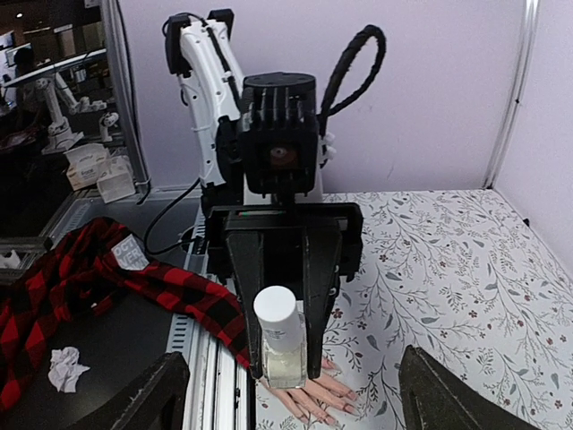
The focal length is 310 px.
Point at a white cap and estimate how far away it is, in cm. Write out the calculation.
Position in the image: (275, 302)
Endpoints: (259, 324), (298, 314)
Apparent span = √((298 − 259)² + (324 − 314)²) = 40 px
Physical span ≈ 1.4 cm
Depth = focal length × physical span ÷ apparent span = 310 × 1.4 ÷ 40 = 10.8 cm
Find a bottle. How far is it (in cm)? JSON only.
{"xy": [281, 322], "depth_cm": 10.4}
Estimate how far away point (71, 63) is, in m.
0.641
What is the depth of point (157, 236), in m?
0.625
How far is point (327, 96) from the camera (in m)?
0.147
